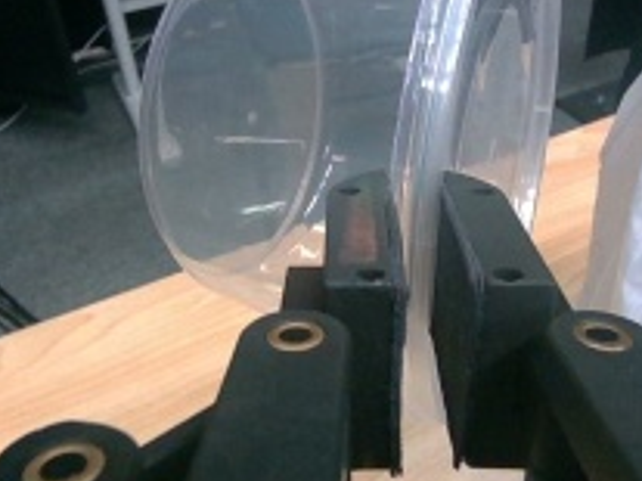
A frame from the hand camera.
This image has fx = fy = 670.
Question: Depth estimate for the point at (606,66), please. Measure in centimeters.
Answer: 176.3

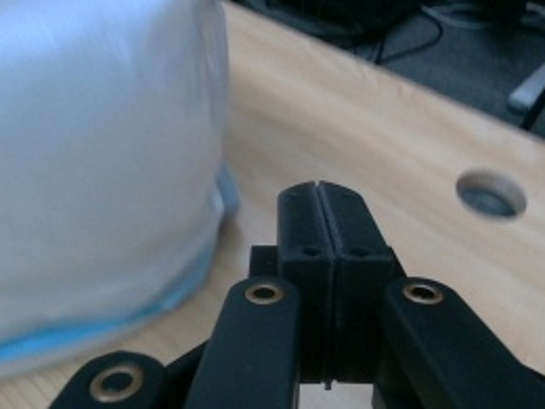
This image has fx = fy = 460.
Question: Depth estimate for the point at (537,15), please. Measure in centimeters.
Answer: 172.1

